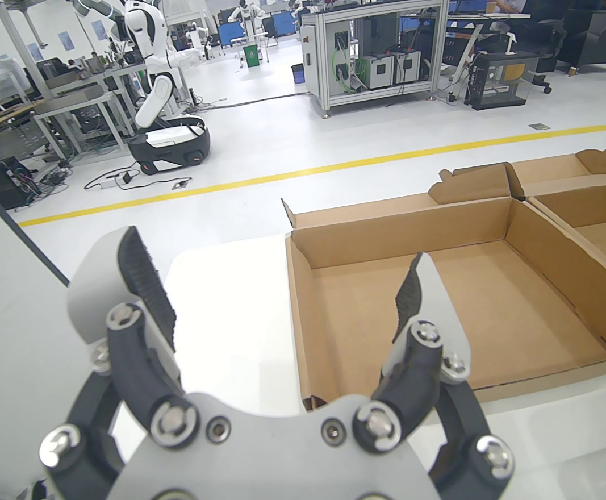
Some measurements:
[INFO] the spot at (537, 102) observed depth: 2.53 m
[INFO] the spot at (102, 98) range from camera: 2.56 m
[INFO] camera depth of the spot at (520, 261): 0.38 m
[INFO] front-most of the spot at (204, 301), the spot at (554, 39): The spot at (204, 301)
